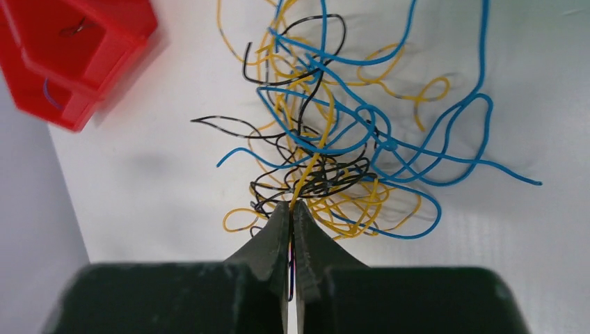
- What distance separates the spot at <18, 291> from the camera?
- ~59.5 centimetres
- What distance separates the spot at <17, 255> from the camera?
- ~59.4 centimetres
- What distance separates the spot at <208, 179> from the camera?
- ~28.8 centimetres
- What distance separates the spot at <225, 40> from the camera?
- ~22.8 centimetres
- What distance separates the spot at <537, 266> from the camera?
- ~14.0 centimetres
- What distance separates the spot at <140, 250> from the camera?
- ~44.5 centimetres
